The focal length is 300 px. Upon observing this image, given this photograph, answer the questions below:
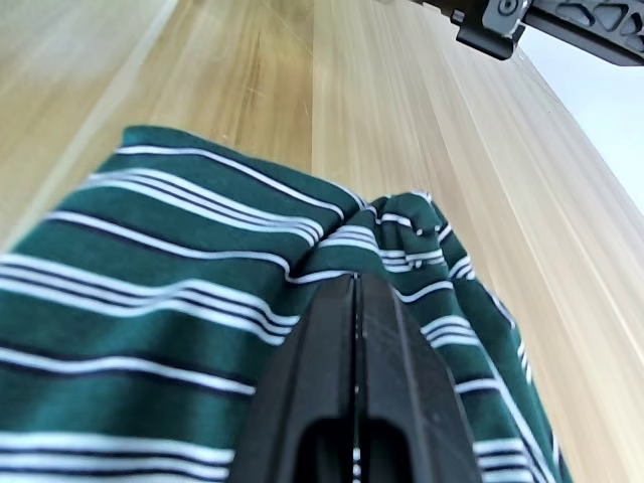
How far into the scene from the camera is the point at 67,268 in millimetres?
93

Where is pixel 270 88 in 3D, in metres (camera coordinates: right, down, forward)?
(-0.040, -0.117, 0.210)

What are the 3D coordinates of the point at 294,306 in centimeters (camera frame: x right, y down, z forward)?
(-1.3, 1.9, 11.9)

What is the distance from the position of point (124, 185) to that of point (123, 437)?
85 mm

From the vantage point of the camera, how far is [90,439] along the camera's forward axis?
7.6 cm

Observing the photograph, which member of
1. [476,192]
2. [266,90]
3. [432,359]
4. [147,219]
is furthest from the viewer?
[476,192]

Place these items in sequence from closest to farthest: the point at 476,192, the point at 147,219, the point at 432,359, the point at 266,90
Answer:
the point at 432,359 → the point at 147,219 → the point at 266,90 → the point at 476,192

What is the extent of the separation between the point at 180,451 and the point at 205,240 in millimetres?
69

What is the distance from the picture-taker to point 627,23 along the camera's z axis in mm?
121

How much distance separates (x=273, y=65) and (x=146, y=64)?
0.091m

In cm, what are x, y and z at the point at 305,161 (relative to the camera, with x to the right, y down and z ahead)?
(-1.4, -6.0, 18.8)

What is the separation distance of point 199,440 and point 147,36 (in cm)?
21.3

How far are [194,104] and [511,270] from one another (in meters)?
0.257

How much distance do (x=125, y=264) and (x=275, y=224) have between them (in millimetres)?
57

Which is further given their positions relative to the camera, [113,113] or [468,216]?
[468,216]

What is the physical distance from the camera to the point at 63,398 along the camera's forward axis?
7.8cm

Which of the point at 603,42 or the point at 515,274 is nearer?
the point at 603,42

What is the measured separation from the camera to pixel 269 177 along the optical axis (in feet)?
0.481

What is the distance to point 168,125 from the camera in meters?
0.151

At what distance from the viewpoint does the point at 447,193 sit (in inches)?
10.33

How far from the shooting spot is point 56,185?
4.42 inches

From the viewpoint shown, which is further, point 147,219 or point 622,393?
point 622,393

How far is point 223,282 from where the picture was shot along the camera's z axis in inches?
4.35
